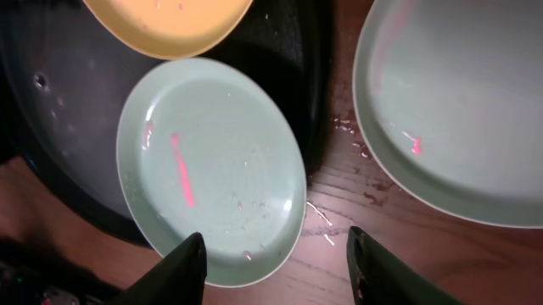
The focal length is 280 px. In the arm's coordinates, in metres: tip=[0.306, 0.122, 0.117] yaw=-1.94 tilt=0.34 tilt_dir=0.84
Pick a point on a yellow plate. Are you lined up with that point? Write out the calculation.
Yellow plate: at (170, 29)
Spot straight below the gripper: (322, 148)
Gap right in the image: about -0.122 m
Gap up in the image: about 0.088 m
Image right, in the arm's axes = (cos(yaw), sin(yaw)) = (cos(-1.94), sin(-1.94)) = (-0.361, -0.933)
Image up, in the arm's axes = (-sin(yaw), cos(yaw)) = (0.933, -0.361)
Move = gap right * image right + gap up * image up = -0.122 * (-0.361, -0.933) + 0.088 * (0.933, -0.361) = (0.126, 0.082) m
Goal = tip + move = (0.306, 0.122) + (0.126, 0.082) = (0.432, 0.204) m
Length of the move = sqrt(0.126^2 + 0.082^2) = 0.150 m
Lined up (within 0.02 m)? 0.150 >= 0.02, so no
